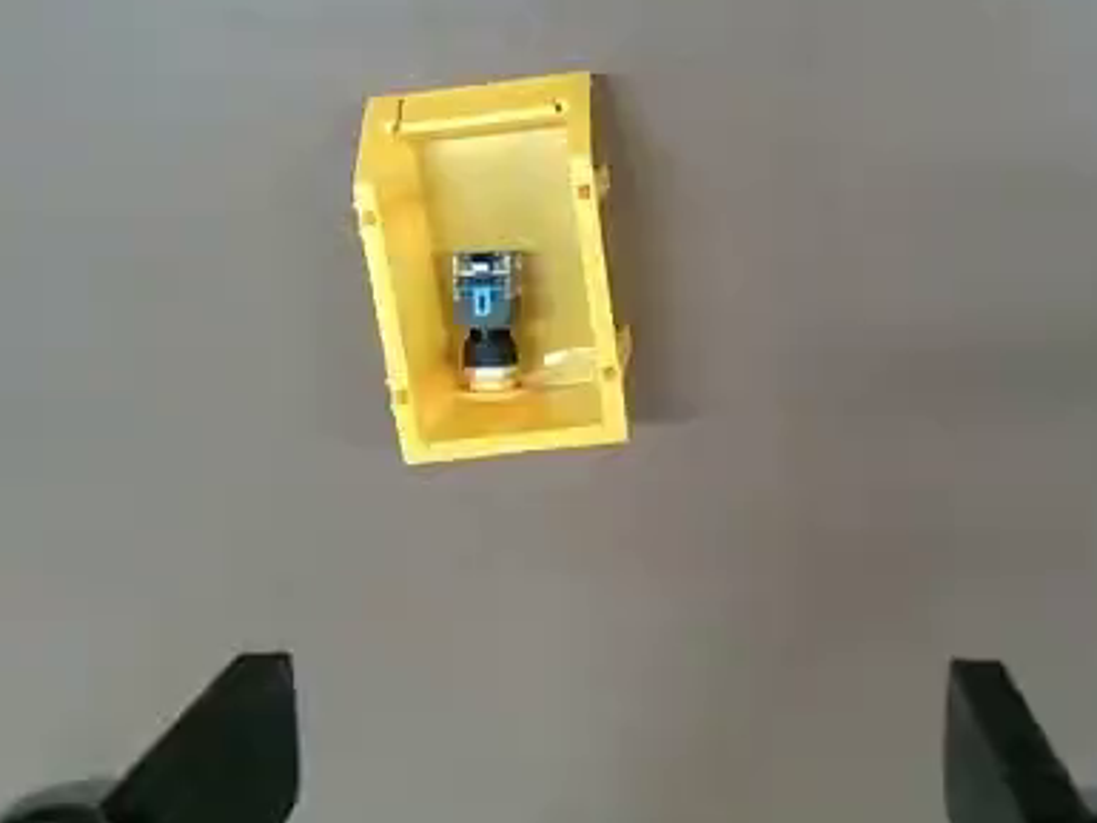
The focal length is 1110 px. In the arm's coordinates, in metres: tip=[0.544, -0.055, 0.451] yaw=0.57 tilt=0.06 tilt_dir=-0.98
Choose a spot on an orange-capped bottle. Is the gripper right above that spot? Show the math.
Orange-capped bottle: pixel (482, 320)
Spot straight below the gripper: (683, 253)
Gap right in the picture ≈ -0.102 m
Gap up in the picture ≈ -0.029 m
Picture right, in the arm's axes = (cos(yaw), sin(yaw)) = (cos(0.57), sin(0.57)) = (0.842, 0.540)
Picture up, in the arm's axes = (-sin(yaw), cos(yaw)) = (-0.540, 0.842)
Move = gap right × picture right + gap up × picture up = -0.102 × (0.842, 0.540) + (-0.029) × (-0.540, 0.842) = (-0.070, -0.079) m
New position = tip + move = (0.544, -0.055) + (-0.070, -0.079) = (0.474, -0.134) m
Distance to move = √((-0.070)² + (-0.079)²) = 0.106 m
Lined up (within 0.02 m)? 0.106 ≥ 0.02, so no
